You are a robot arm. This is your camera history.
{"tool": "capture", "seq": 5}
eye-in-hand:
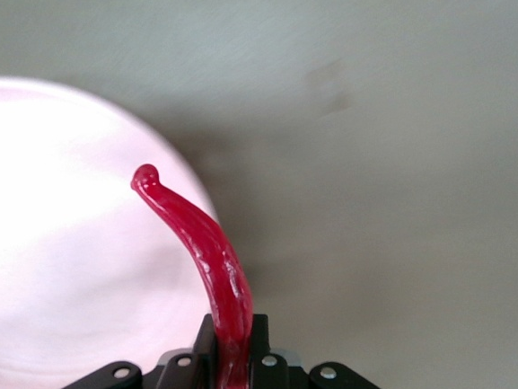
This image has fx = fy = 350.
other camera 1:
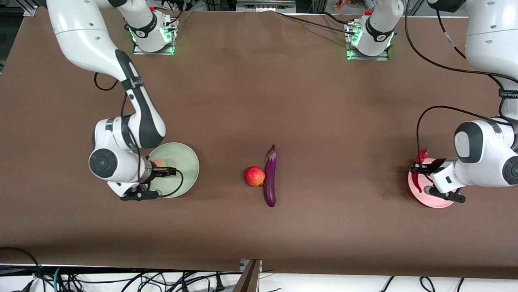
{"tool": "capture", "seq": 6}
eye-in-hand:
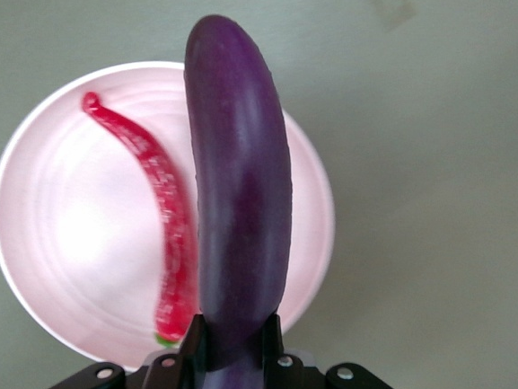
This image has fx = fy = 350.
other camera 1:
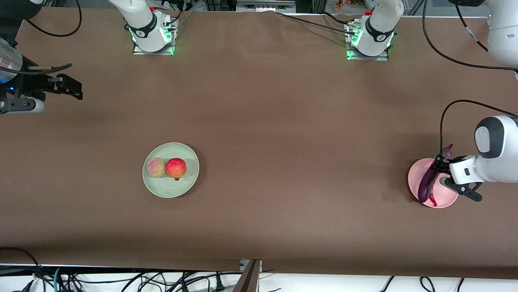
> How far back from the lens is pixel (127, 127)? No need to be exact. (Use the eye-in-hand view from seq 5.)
18 cm
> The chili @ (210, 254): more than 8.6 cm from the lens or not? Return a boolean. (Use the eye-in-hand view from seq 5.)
True
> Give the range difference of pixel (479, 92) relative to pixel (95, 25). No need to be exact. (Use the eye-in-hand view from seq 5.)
4 cm
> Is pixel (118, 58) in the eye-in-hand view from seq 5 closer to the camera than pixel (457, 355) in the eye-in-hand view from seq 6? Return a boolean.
True
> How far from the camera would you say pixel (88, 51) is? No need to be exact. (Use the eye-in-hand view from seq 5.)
19 cm
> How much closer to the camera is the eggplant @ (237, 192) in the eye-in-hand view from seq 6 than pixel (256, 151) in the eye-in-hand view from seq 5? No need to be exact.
9 cm
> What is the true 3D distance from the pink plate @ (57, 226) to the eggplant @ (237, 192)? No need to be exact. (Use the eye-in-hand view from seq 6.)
15 cm
